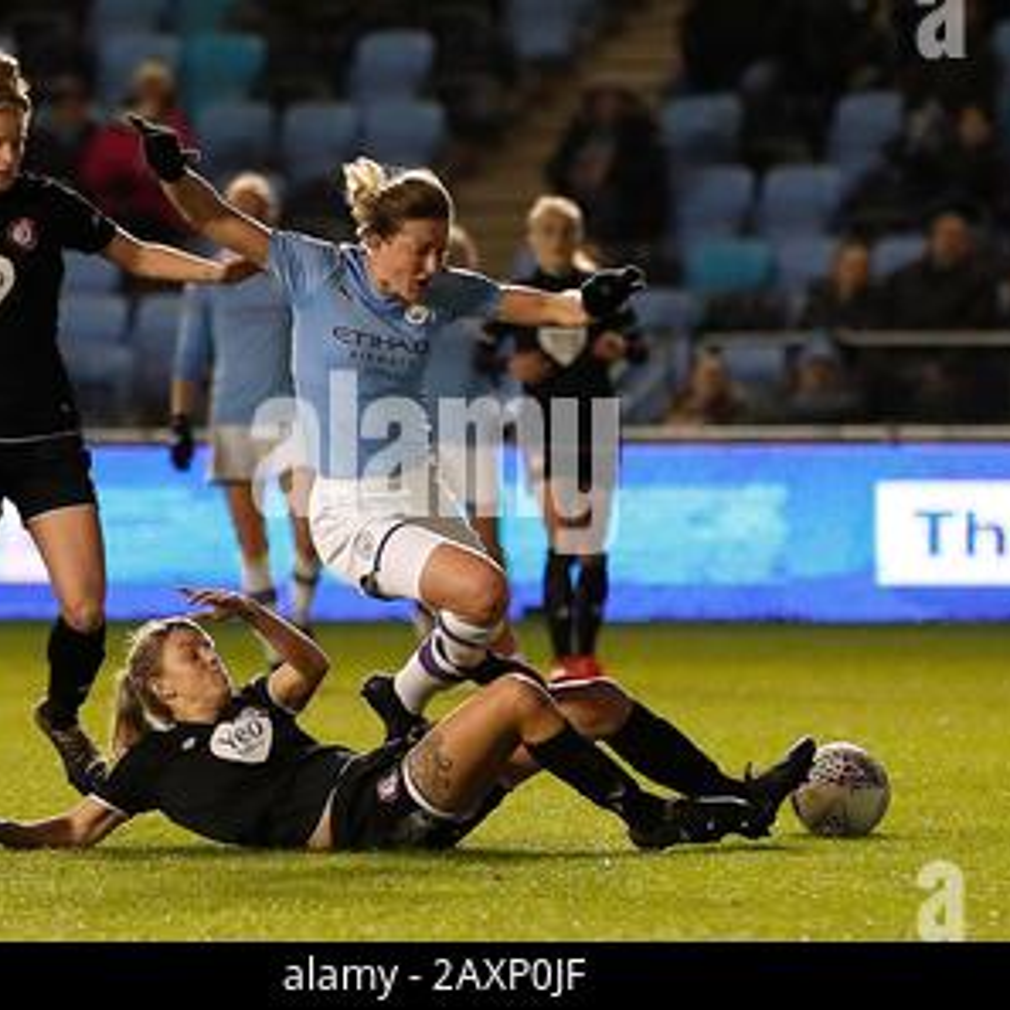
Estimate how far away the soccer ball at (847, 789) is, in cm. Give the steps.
Edge pixels: (790, 798), (891, 798)
Actual size ≈ 26.6 cm
Size in pixels = 891 − 790 = 101 px
Focal length ≈ 3970 px
Depth = focal length × actual size / size in pixels = 3970 × 26.6 / 101 = 1045.6 cm
